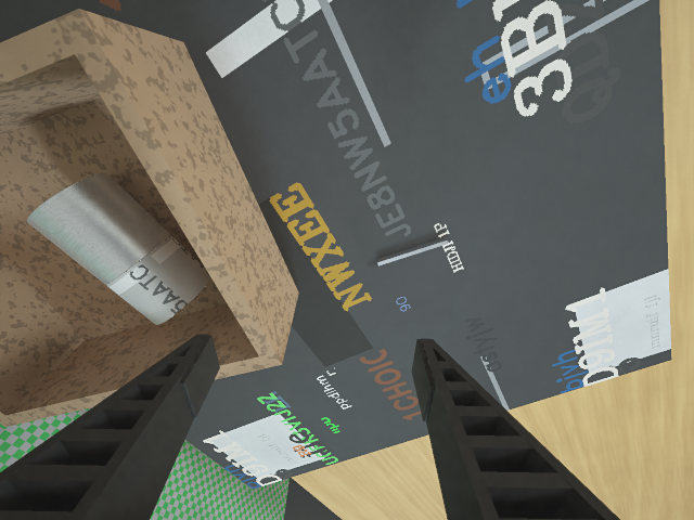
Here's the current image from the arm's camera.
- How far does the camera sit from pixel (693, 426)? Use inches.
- Pixel (693, 426) sits about 9.1 in away.
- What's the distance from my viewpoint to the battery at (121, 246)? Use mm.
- The camera is 120 mm from the battery at (121, 246).
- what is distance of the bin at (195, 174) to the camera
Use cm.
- Its depth is about 9.9 cm.
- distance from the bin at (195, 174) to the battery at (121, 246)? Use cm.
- 5.0 cm
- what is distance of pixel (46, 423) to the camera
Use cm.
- Its depth is about 38.8 cm.
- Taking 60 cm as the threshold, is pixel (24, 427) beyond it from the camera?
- no
